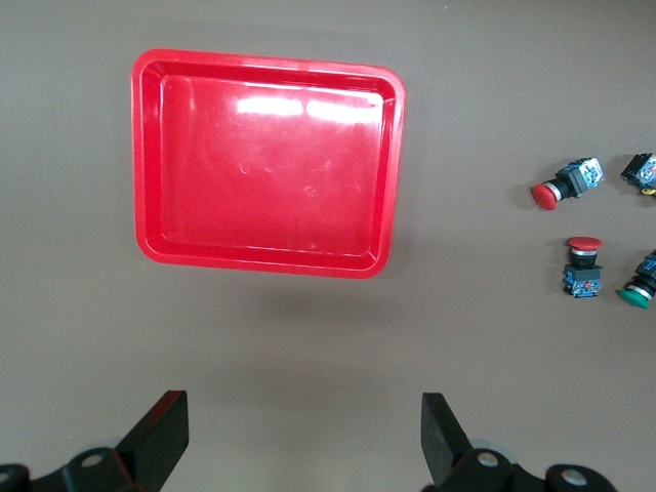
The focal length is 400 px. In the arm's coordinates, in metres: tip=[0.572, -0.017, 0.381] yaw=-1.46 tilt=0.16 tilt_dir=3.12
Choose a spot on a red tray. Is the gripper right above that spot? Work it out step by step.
Red tray: at (268, 156)
Spot straight below the gripper: (329, 226)
Offset right in the image ≈ -0.077 m
Offset up in the image ≈ 0.094 m
Image right, in the arm's axes = (cos(yaw), sin(yaw)) = (cos(-1.46), sin(-1.46)) = (0.111, -0.994)
Image up, in the arm's axes = (-sin(yaw), cos(yaw)) = (0.994, 0.111)
Move = offset right · image right + offset up · image up = -0.077 · (0.111, -0.994) + 0.094 · (0.994, 0.111) = (0.085, 0.087) m
Goal = tip + move = (0.572, -0.017) + (0.085, 0.087) = (0.657, 0.070) m
Distance to move = √(0.085² + 0.087²) = 0.122 m
Lined up (within 0.02 m)? 0.122 ≥ 0.02, so no
